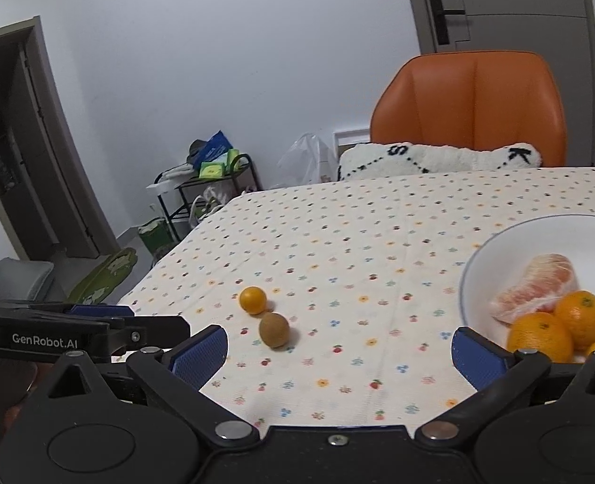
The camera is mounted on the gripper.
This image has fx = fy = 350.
farther item, the spot at (367, 216) vs the spot at (206, 10) = the spot at (206, 10)
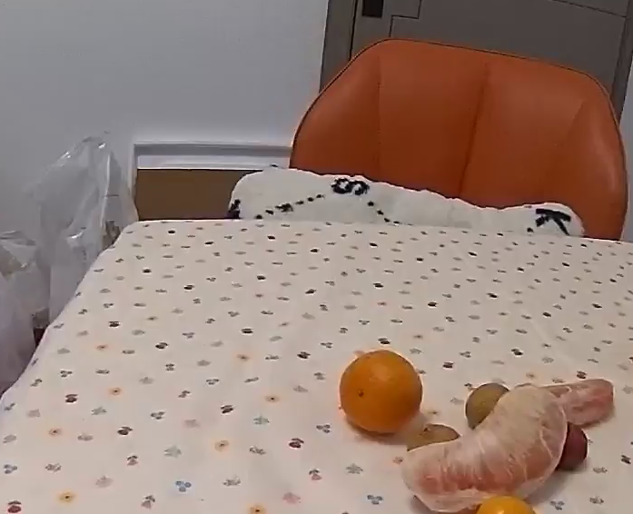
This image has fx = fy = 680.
farther item, the spot at (472, 483) vs the spot at (25, 272) = the spot at (25, 272)
